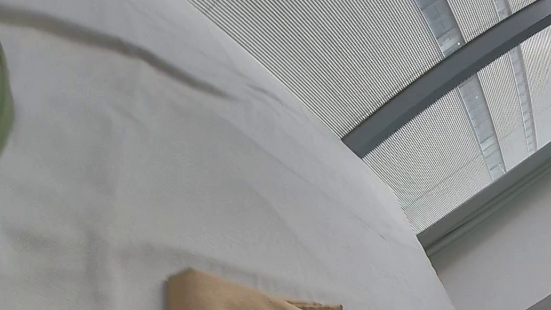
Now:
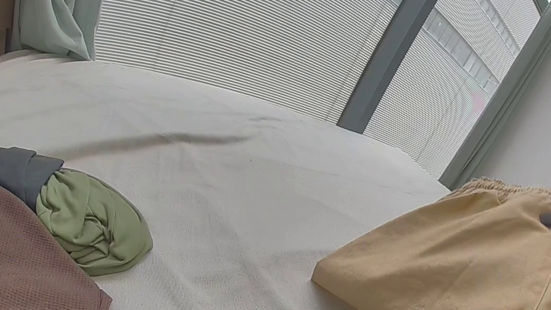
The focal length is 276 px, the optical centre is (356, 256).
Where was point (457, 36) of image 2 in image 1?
[487, 115]
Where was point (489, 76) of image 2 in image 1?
[499, 162]
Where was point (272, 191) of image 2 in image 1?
[211, 163]
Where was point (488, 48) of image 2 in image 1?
[509, 136]
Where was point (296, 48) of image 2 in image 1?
[334, 47]
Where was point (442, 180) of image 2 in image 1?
[420, 237]
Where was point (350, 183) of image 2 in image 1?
[318, 199]
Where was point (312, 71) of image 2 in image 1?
[338, 77]
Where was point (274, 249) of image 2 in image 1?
[156, 236]
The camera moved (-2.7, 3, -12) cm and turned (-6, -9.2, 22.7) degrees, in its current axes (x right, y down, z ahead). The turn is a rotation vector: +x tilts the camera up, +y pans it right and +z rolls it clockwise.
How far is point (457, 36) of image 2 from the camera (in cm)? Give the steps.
In image 1: (487, 115)
Lens distortion: too large to triangulate
Depth by eye ≈ 131.0 cm
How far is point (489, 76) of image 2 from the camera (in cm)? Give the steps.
In image 1: (499, 162)
Lens distortion: too large to triangulate
Depth by eye ≈ 160.8 cm
